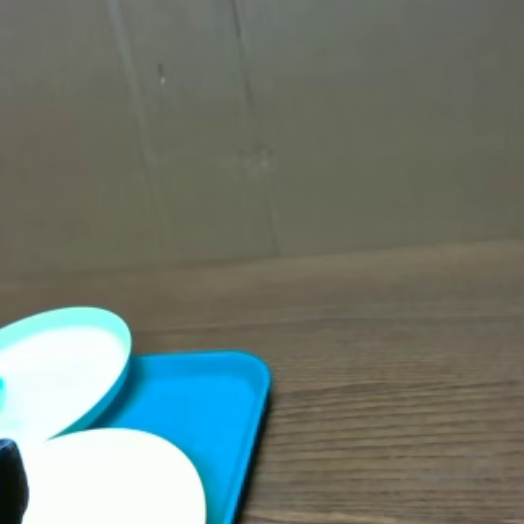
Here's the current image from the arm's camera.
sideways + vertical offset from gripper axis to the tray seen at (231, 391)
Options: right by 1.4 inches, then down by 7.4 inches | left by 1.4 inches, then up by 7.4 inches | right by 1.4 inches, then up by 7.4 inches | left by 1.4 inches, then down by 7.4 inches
left by 1.4 inches, then down by 7.4 inches
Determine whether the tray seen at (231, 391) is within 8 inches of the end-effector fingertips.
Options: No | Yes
No
